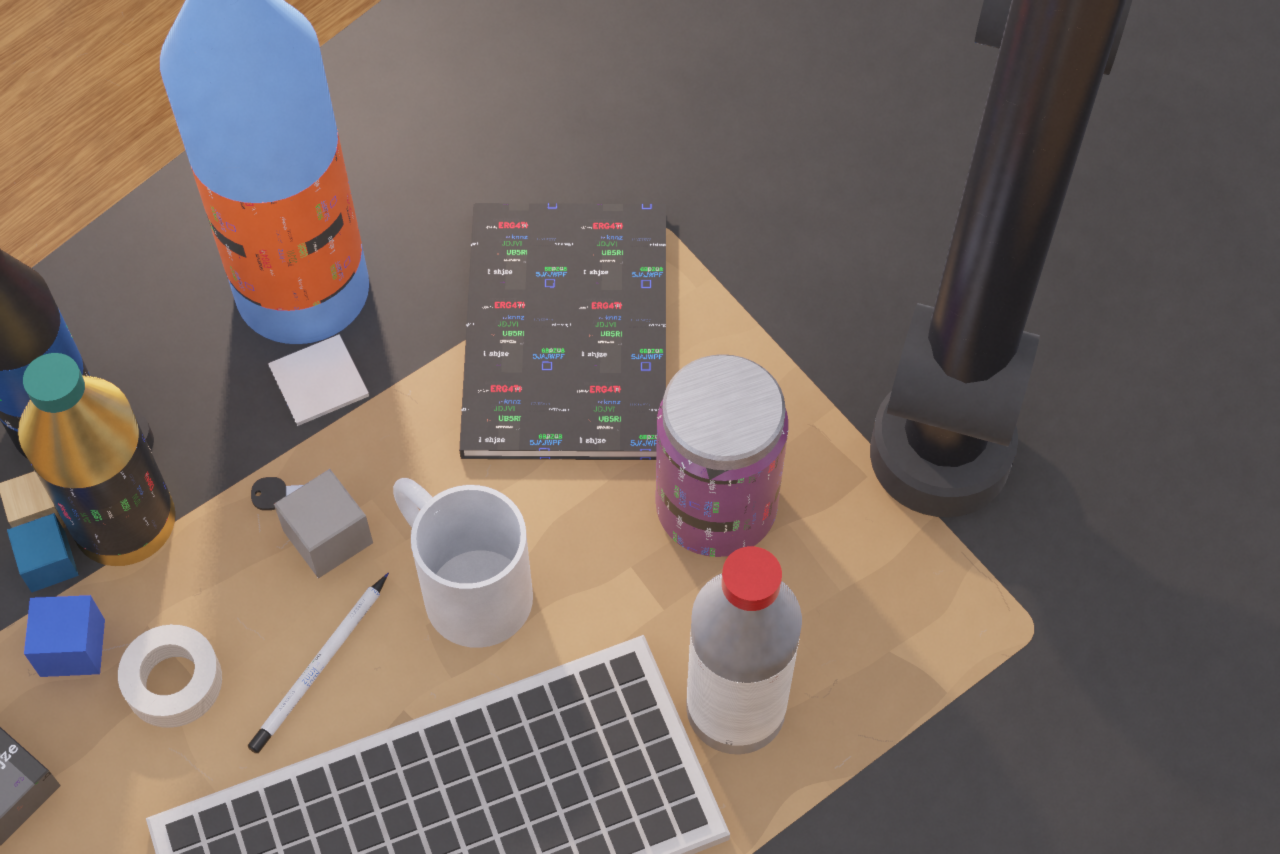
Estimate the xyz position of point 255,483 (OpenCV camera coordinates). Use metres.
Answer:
(-0.238, 0.035, 1.217)

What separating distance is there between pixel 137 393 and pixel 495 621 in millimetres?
294

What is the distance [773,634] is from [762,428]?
0.444ft

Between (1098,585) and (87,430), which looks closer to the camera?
(87,430)

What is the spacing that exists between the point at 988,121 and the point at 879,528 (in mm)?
312

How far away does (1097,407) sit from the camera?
4.094 feet

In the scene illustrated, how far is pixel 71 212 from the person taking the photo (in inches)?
86.31

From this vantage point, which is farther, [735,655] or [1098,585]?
[1098,585]

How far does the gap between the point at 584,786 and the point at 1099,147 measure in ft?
1.89

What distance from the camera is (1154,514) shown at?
3.973 feet

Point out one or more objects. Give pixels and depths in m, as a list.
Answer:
- cube (26, 500): 1.183 m
- bottle (94, 463): 1.088 m

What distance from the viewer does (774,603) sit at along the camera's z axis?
1.00m

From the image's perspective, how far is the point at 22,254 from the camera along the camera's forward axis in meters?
2.17

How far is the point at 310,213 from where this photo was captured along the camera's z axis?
1.16 metres

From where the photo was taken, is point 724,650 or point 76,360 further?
point 76,360

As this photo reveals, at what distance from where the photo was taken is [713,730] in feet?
3.65

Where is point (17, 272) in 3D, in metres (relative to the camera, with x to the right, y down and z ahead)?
(-0.347, -0.086, 1.097)

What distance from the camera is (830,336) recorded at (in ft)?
4.18
